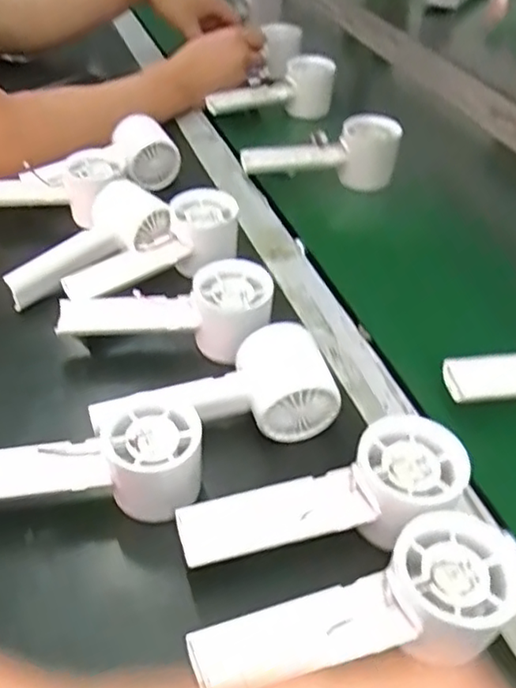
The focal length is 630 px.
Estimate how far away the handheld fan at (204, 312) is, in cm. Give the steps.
Endpoints: (62, 300), (251, 333)
Real size ≈ 14.6 cm
Size in the image = √((251 - 62)² + (333 - 300)²) = 192 px
Distance = focal length × real size / size in the image = 630 × 14.6 / 192 = 47.9 cm
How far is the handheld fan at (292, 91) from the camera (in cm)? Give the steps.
Endpoints: (206, 100), (330, 105)
Real size ≈ 15.2 cm
Size in the image = √((330 - 206)² + (105 - 100)²) = 124 px
Distance = focal length × real size / size in the image = 630 × 15.2 / 124 = 77.2 cm
